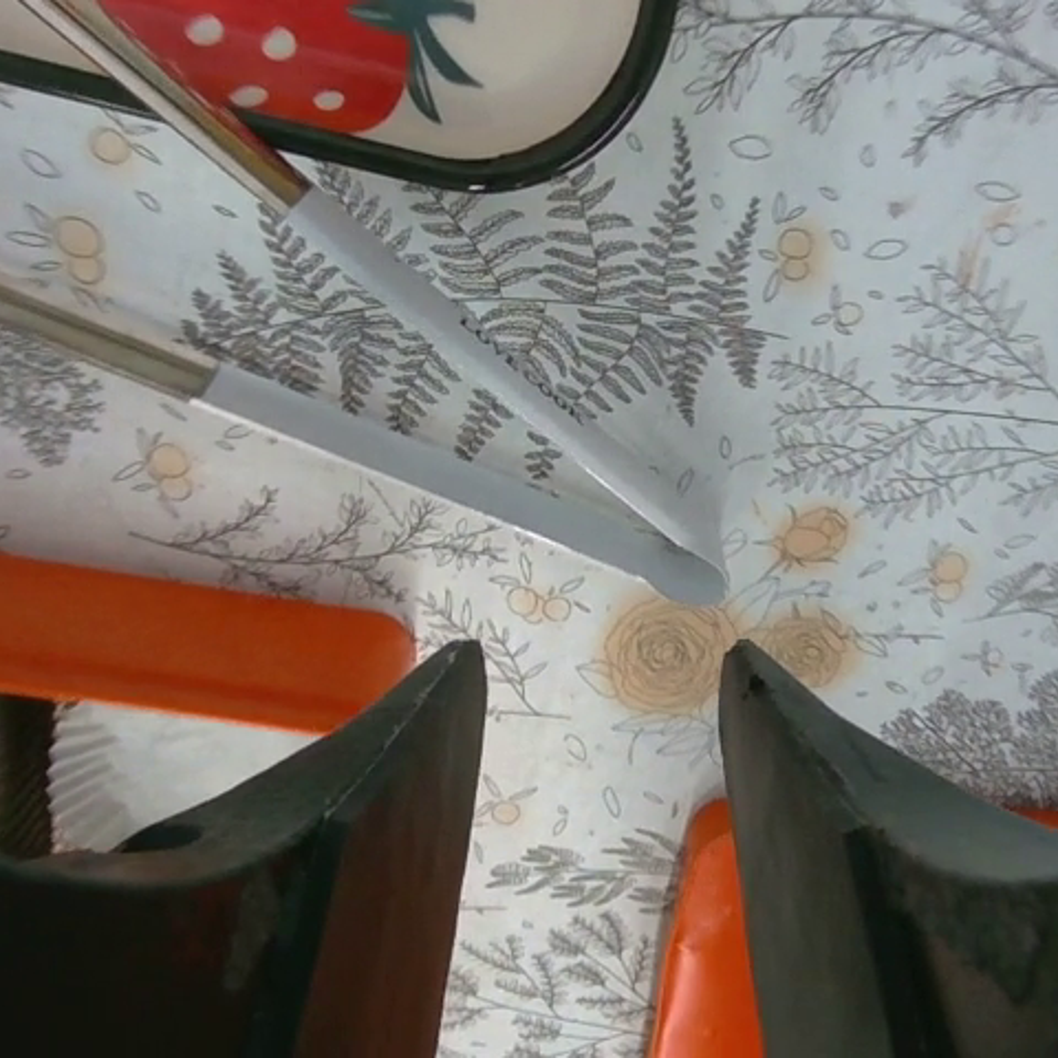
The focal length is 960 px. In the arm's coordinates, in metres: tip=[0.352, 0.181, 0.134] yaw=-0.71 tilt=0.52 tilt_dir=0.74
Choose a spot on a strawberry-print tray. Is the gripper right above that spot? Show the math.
Strawberry-print tray: at (448, 93)
Where the gripper would land: (573, 446)
Gap right in the picture ≈ -0.029 m
Gap up in the picture ≈ 0.090 m
Picture right, in the arm's axes = (cos(yaw), sin(yaw)) = (cos(-0.71), sin(-0.71)) = (0.758, -0.652)
Picture up, in the arm's axes = (-sin(yaw), cos(yaw)) = (0.652, 0.758)
Move = gap right × picture right + gap up × picture up = -0.029 × (0.758, -0.652) + 0.090 × (0.652, 0.758) = (0.037, 0.087) m
New position = tip + move = (0.352, 0.181) + (0.037, 0.087) = (0.389, 0.268) m
Distance to move = √(0.037² + 0.087²) = 0.095 m
Lined up (within 0.02 m)? 0.095 ≥ 0.02, so no
